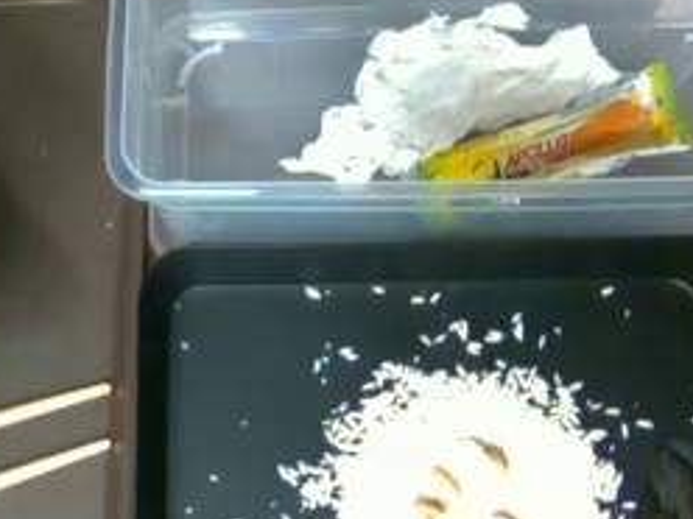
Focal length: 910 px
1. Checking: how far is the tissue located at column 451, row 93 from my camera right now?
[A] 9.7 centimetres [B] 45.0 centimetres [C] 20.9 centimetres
B
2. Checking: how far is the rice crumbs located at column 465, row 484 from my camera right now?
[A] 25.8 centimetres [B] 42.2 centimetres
B
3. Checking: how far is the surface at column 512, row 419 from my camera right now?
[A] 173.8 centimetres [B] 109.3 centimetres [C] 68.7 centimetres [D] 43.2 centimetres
D
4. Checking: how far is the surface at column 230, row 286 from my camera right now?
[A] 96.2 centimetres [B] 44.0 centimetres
B
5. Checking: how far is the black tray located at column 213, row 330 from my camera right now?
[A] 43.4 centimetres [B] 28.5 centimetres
A
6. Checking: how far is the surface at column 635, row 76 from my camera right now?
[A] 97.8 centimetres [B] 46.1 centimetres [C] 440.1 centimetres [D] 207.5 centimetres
B
